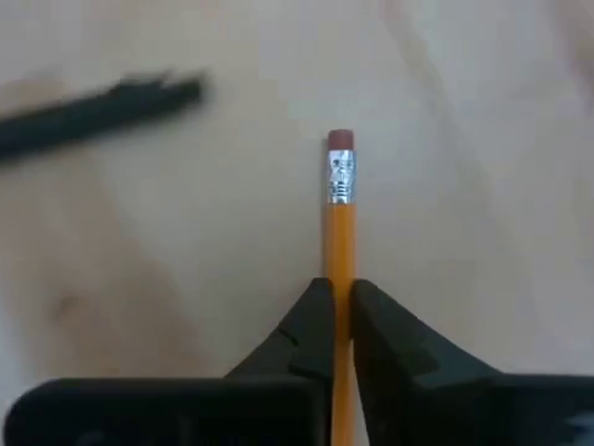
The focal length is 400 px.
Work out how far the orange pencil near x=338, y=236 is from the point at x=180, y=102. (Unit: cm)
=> 5.1
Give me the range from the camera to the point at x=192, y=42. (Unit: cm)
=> 10.0
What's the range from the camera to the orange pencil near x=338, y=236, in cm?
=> 10.1
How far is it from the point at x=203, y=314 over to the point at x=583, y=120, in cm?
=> 12.0
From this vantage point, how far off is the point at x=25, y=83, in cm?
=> 9.4
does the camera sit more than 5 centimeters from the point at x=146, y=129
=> Yes
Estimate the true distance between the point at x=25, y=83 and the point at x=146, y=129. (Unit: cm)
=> 2.9
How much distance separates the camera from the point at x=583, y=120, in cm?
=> 11.5
